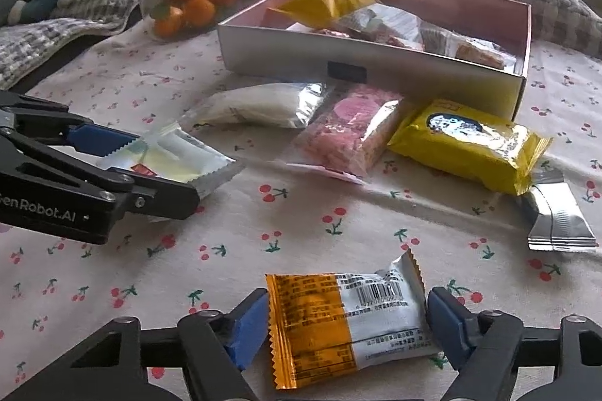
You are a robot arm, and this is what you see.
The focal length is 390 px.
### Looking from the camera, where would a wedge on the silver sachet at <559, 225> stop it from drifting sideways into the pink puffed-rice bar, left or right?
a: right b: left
b

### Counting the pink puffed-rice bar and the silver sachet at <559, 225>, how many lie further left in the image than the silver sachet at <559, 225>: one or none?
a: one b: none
a

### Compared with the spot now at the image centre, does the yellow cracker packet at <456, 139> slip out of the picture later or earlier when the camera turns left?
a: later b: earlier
b

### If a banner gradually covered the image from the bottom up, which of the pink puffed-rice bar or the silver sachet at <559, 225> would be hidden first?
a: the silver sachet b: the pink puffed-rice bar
a

